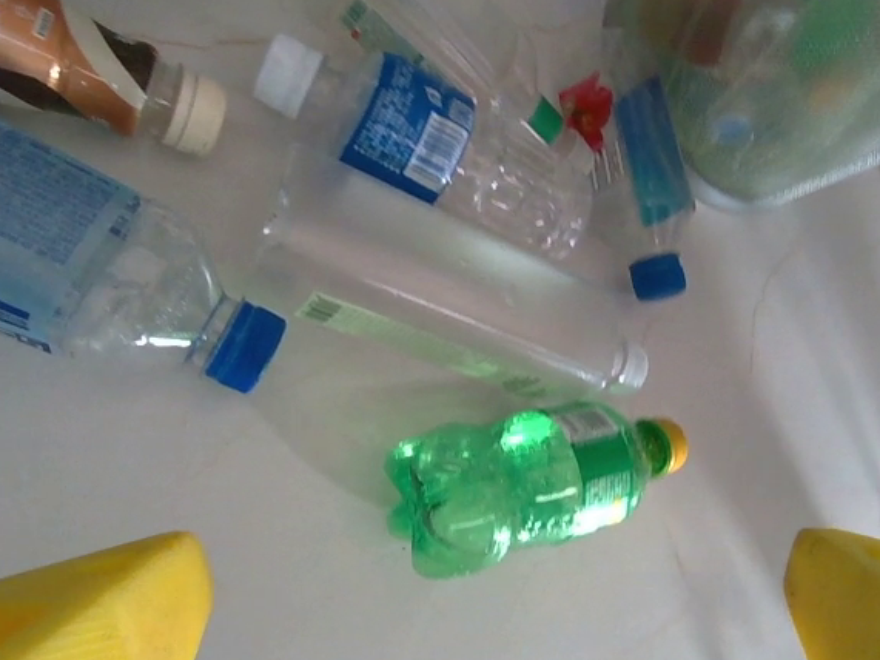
Q1. Which way across the photo must the bin at pixel (794, 77) be dragged so that it reaches the green bottle? Select right or left.
(a) right
(b) left
A1. b

Q2. Should the gripper move up or down in the image if it needs to get away from the bin at pixel (794, 77)?
(a) down
(b) up
A2. a

